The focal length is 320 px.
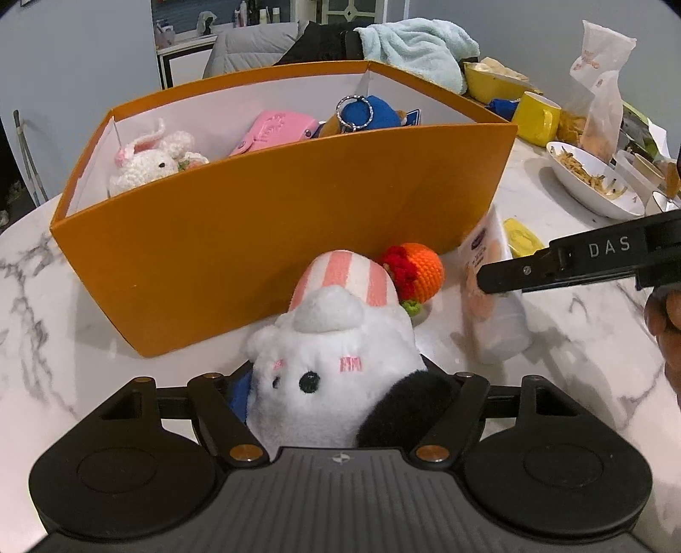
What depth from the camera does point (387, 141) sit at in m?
0.149

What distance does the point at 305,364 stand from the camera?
106 millimetres

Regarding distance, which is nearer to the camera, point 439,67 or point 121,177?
point 121,177

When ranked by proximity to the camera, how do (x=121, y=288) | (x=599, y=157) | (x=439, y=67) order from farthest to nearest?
(x=439, y=67)
(x=599, y=157)
(x=121, y=288)

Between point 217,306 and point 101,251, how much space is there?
7.8 cm

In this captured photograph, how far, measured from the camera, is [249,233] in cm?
15.2

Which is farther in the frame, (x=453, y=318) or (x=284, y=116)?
(x=284, y=116)

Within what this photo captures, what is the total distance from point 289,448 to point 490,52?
1068 mm

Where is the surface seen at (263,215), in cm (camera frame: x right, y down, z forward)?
(-3.7, -3.3, 14.8)

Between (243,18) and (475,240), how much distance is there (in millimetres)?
2316

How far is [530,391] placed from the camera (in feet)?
0.261

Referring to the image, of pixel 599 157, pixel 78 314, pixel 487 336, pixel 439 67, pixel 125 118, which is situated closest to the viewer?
pixel 487 336

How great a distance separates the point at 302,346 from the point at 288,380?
13 mm

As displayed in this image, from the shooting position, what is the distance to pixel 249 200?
138 millimetres

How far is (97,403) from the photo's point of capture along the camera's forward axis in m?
0.155

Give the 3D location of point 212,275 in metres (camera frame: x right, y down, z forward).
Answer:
(-0.067, -0.005, 0.158)

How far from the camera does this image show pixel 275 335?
0.118m

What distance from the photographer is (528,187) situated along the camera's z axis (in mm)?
355

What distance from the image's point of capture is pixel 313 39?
0.631 meters

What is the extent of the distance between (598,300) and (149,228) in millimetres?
355

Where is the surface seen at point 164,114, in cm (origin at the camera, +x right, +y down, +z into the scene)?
(-17.3, -16.7, 24.4)

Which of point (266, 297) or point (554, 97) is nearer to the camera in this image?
point (266, 297)

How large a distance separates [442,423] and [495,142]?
0.632 ft
